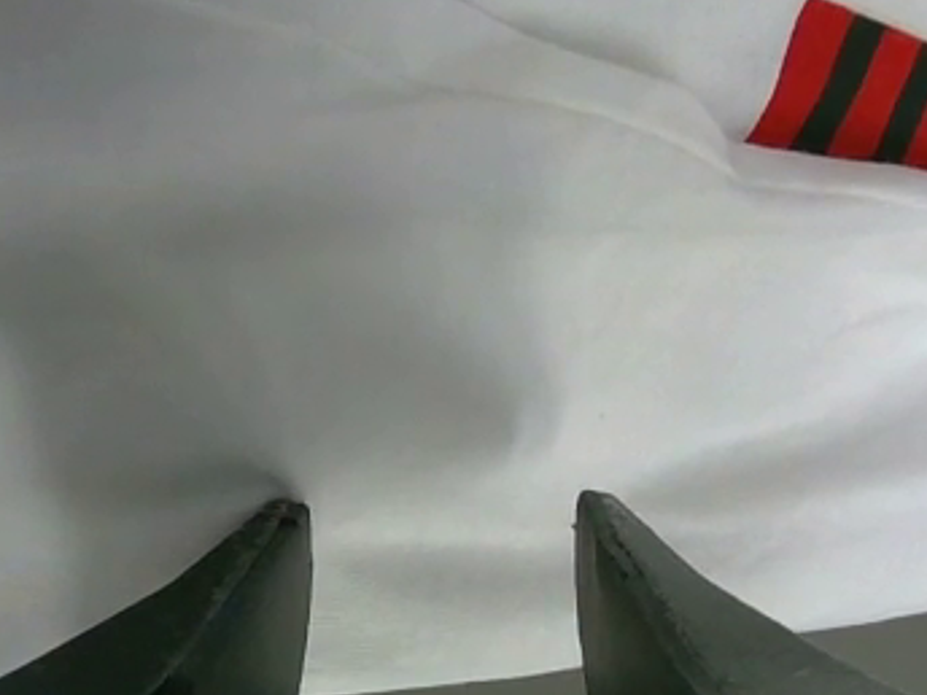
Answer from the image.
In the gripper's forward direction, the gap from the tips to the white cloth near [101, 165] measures 0.6 cm.
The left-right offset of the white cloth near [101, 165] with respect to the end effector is 3.5 cm to the left.
